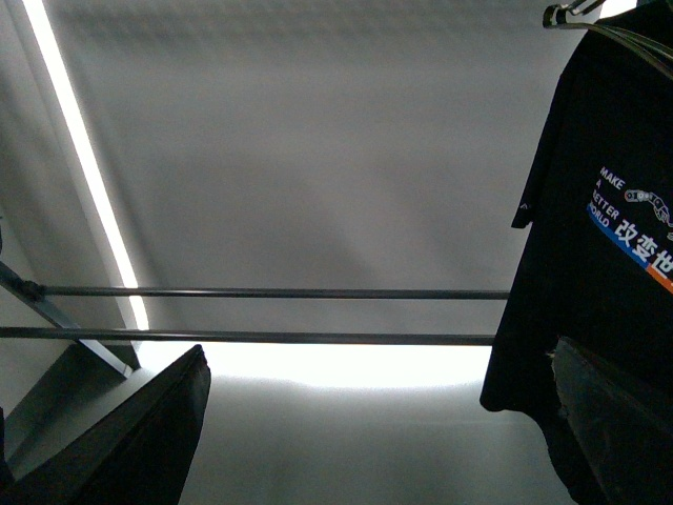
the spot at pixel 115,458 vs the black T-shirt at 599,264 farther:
The black T-shirt at 599,264
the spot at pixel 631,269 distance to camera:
22.4 inches
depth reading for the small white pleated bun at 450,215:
Small white pleated bun not visible
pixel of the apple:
Not in frame
